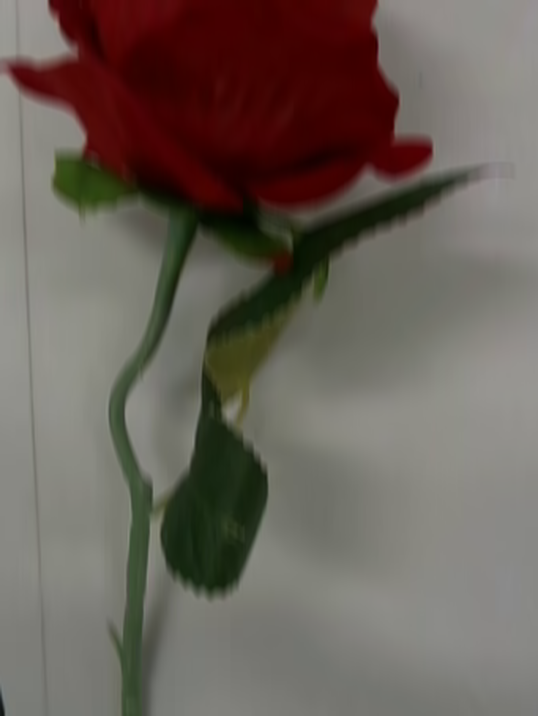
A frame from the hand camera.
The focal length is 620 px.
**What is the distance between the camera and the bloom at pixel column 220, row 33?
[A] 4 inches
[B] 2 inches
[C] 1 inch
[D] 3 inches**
[A] 4 inches

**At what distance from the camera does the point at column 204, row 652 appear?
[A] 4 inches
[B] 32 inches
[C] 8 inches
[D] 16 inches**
[C] 8 inches

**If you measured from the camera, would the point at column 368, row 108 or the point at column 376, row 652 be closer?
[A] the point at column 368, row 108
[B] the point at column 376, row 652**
[A] the point at column 368, row 108

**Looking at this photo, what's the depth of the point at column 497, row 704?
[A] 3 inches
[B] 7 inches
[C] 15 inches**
[B] 7 inches

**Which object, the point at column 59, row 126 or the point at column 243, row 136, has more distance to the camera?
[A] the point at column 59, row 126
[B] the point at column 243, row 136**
[A] the point at column 59, row 126

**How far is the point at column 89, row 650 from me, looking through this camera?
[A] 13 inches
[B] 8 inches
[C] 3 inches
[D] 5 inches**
[B] 8 inches

